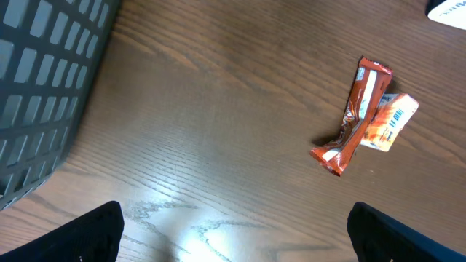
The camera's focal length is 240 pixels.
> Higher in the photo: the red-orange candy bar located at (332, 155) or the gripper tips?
The red-orange candy bar located at (332, 155)
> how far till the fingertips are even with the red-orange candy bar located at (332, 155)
19.7 cm
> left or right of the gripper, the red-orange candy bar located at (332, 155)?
Right
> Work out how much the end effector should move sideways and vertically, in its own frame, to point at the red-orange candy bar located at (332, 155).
Right by 13.0 cm, then down by 9.4 cm
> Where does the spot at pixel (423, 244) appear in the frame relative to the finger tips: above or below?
Below
